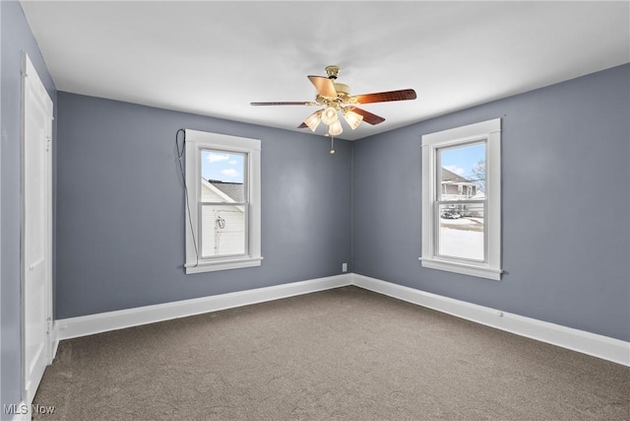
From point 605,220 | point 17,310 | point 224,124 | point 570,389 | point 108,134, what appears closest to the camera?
point 17,310

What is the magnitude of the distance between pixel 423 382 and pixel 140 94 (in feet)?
12.5

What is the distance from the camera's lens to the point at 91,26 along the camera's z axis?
88.5 inches

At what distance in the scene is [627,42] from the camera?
246 centimetres

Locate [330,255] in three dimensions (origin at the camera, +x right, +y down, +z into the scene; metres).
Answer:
(0.25, 0.76, 5.53)

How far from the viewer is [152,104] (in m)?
3.82

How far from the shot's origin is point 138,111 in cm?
382

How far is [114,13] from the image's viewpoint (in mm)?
2102

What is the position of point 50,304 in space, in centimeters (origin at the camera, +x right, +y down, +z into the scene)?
(-233, 82, 292)

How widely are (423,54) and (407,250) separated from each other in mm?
2867

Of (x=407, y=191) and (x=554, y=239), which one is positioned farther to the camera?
(x=407, y=191)

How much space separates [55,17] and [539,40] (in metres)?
3.34

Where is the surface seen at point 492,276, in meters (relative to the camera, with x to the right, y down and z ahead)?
(2.01, 0.75, 3.75)

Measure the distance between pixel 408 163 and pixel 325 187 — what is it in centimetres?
139

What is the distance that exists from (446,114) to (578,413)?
328 cm

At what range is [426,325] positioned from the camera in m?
3.75

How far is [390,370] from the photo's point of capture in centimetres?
274

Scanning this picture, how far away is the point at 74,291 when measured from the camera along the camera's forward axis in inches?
136

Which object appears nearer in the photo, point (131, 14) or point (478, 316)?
point (131, 14)

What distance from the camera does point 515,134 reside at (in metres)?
3.55

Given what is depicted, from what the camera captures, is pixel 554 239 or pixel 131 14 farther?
pixel 554 239

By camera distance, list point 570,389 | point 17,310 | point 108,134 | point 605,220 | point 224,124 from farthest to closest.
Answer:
point 224,124 → point 108,134 → point 605,220 → point 570,389 → point 17,310

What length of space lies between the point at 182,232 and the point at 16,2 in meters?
2.64
